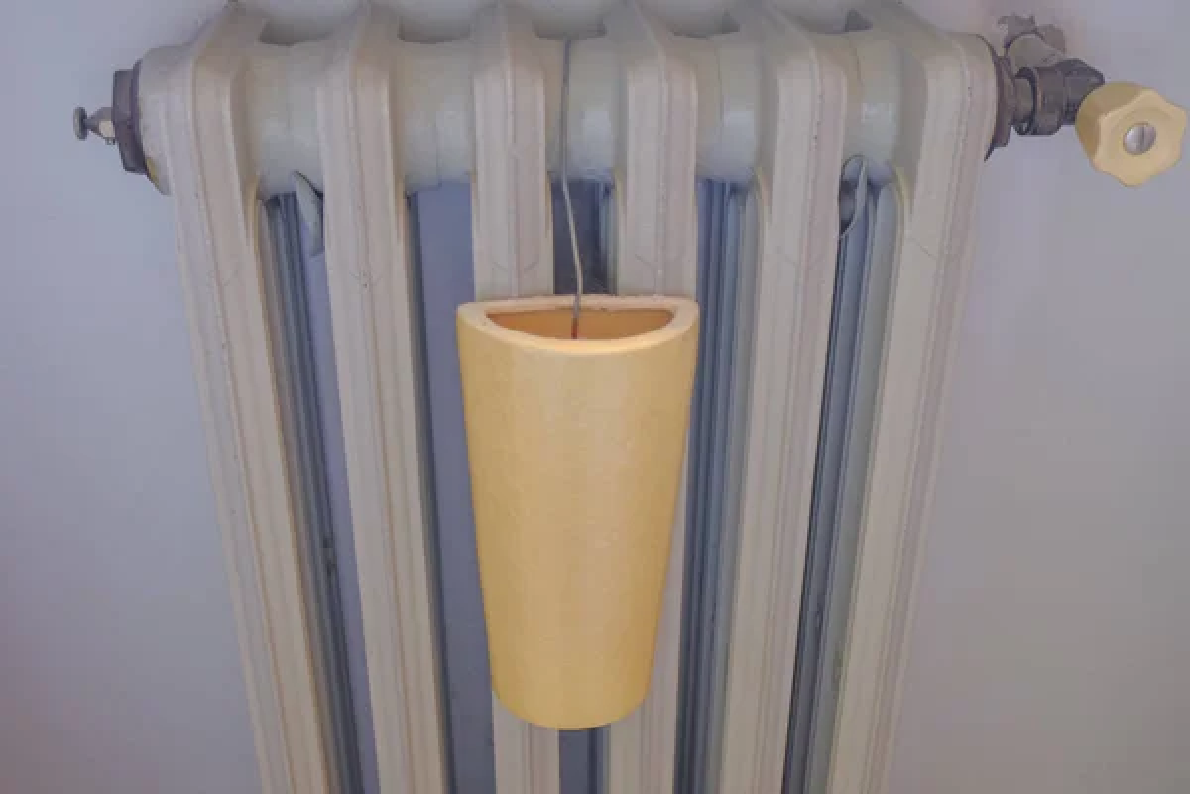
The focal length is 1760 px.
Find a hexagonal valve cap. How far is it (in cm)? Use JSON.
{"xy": [1131, 132], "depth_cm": 70.8}
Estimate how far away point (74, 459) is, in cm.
86.1
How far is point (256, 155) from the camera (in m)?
0.69
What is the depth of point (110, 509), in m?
0.88
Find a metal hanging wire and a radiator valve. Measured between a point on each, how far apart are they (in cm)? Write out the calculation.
Metal hanging wire: pixel (566, 185), depth ≈ 70.5 cm
Radiator valve: pixel (1083, 106), depth ≈ 72.1 cm
Offset in the image plane ≈ 21.5 cm
Depth offset = 72.1 - 70.5 = 1.6 cm
Total distance = sqrt(offset in the image plane^2 + depth offset^2) = sqrt(21.5^2 + 1.6^2) = 21.6 cm
